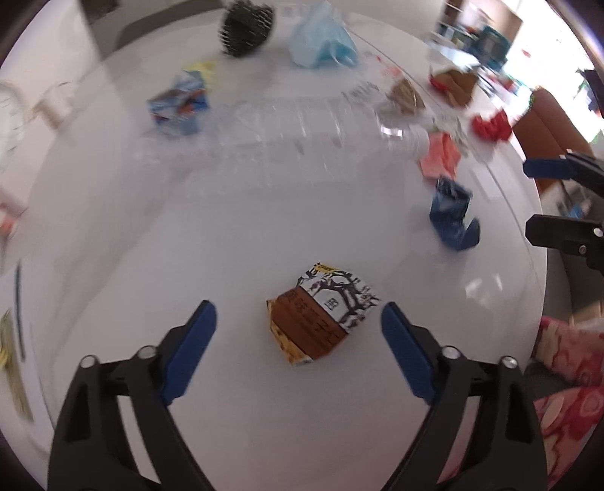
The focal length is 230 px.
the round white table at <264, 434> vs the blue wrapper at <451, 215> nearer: the round white table
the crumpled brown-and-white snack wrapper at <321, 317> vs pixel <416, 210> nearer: the crumpled brown-and-white snack wrapper at <321, 317>
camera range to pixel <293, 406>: 12.9 cm
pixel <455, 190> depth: 15.2 cm
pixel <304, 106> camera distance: 13.7 cm
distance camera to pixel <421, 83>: 26.2 cm
